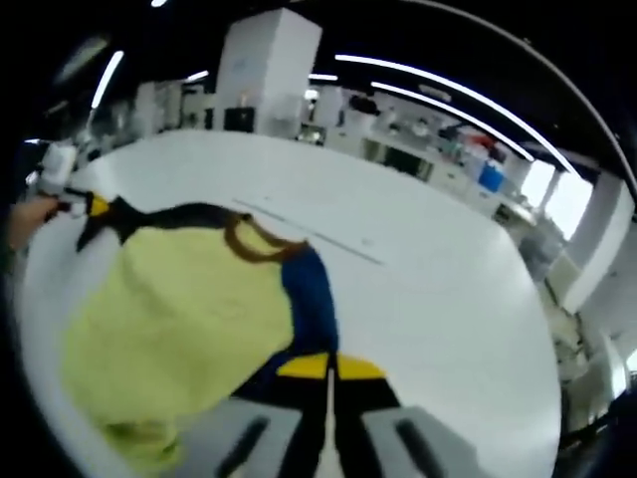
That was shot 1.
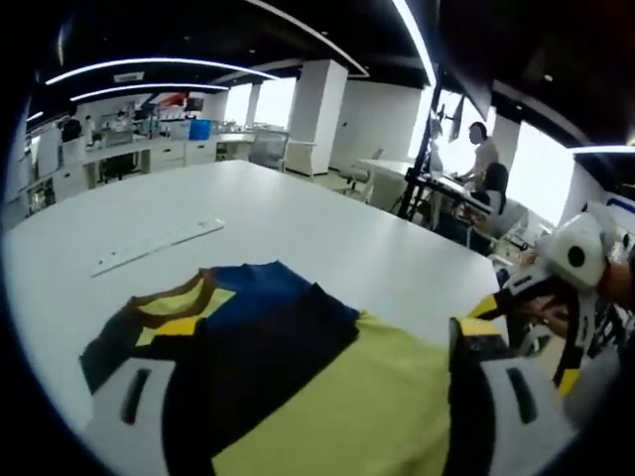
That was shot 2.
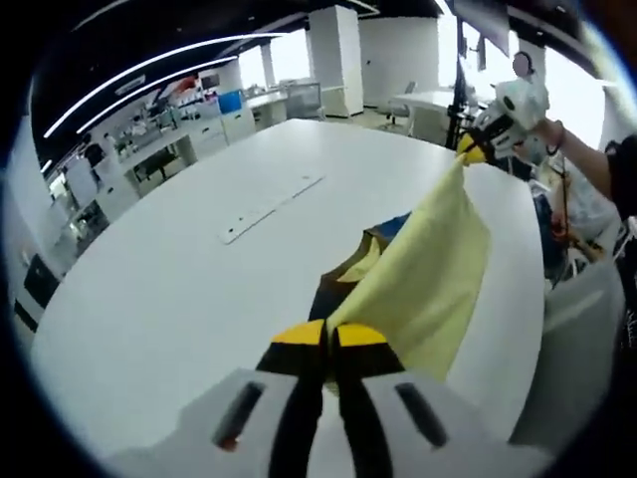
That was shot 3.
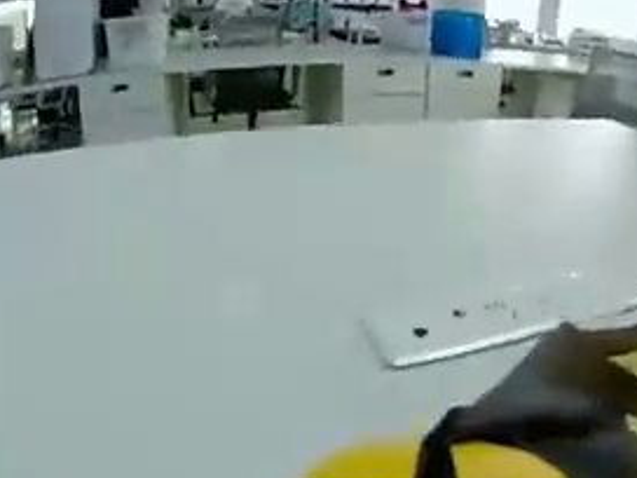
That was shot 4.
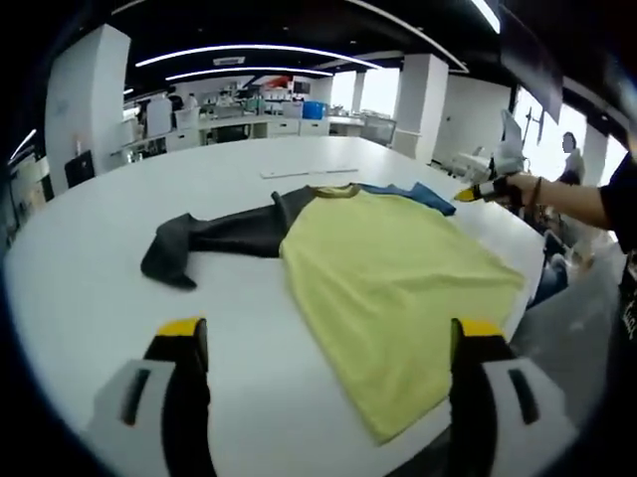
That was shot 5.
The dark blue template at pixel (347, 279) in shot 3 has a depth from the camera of 29.8 centimetres.
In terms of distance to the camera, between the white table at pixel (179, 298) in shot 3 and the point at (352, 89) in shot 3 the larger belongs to the point at (352, 89) in shot 3.
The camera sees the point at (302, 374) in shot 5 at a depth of 15.3 centimetres.
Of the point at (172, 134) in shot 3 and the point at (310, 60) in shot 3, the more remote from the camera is the point at (310, 60) in shot 3.
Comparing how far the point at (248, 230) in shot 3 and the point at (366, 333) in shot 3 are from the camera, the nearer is the point at (366, 333) in shot 3.
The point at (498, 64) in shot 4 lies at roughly 224.6 centimetres from the camera.
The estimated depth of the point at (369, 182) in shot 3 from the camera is 49.2 centimetres.
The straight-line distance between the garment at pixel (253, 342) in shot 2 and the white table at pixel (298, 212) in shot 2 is 37.0 centimetres.
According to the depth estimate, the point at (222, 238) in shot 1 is 25.9 centimetres from the camera.
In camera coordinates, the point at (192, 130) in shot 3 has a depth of 165.1 centimetres.
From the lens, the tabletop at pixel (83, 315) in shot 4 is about 34.4 centimetres away.
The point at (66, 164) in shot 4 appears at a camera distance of 70.1 centimetres.
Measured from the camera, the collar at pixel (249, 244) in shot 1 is 25.8 centimetres away.
